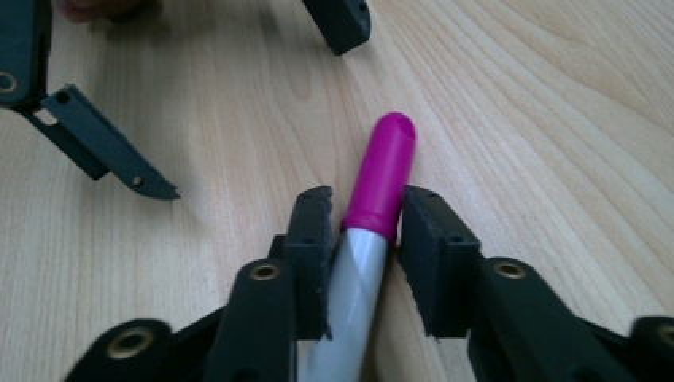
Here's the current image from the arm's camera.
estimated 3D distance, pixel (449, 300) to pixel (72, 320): 0.107m
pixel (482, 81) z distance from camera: 0.145m
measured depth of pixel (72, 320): 0.101m
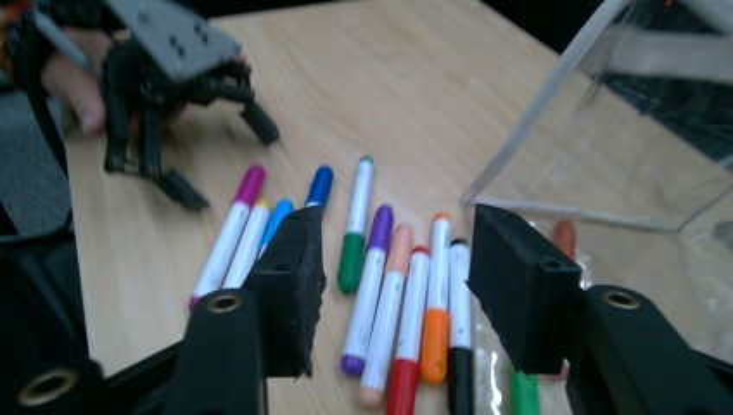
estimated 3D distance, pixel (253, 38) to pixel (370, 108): 0.194m
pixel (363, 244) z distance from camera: 0.291m
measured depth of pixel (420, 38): 0.519m
